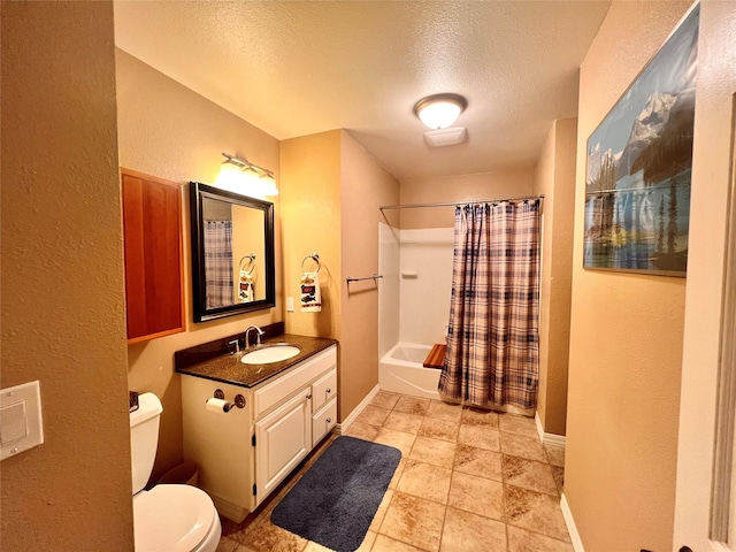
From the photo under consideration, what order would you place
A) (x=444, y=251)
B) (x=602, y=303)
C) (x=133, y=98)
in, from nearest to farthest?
(x=602, y=303) < (x=133, y=98) < (x=444, y=251)

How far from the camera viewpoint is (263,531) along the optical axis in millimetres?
1473

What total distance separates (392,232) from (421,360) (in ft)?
5.34

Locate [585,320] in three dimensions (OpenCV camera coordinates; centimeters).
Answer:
(102, 21, 131)

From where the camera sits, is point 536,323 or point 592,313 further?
point 536,323

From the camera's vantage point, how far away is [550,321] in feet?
6.86

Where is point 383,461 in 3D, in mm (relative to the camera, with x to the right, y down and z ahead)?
(110, 1315, 1985)

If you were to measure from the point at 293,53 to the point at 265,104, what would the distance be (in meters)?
0.54

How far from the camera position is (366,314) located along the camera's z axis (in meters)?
2.72

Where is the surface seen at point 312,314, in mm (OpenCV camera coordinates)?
(-468, 324, 2355)

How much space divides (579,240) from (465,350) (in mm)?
1690

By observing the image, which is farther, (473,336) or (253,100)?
(473,336)

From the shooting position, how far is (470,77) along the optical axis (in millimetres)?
1590

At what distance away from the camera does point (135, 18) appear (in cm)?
121

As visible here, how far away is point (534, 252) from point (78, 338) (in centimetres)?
292

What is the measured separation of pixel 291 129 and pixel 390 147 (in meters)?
0.88

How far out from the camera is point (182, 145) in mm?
1651

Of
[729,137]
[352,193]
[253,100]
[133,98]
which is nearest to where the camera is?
[729,137]

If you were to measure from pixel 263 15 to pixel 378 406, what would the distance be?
115 inches

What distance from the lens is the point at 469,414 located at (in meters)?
2.65

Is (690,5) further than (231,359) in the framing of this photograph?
No

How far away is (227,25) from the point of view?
125 cm

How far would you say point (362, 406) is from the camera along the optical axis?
270 cm
